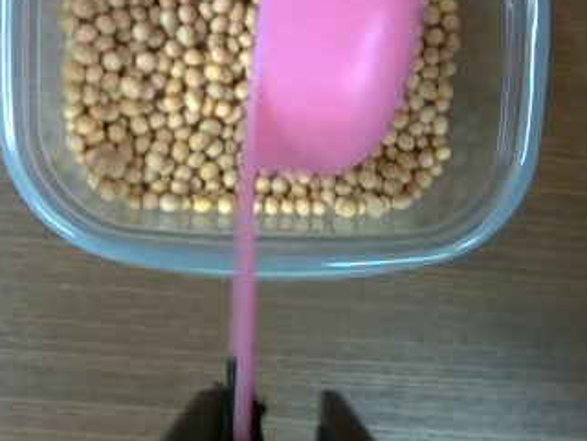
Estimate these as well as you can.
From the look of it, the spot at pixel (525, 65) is 18.2 centimeters from the camera.
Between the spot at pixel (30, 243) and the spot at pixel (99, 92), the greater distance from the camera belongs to the spot at pixel (30, 243).
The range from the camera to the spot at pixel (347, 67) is 10.6 centimeters.
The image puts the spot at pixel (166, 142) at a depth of 19.6 centimeters.
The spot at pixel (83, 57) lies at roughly 18.0 centimeters from the camera.
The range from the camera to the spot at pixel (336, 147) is 11.6 centimeters.
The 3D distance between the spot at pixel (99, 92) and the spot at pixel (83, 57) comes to 1.2 centimeters.
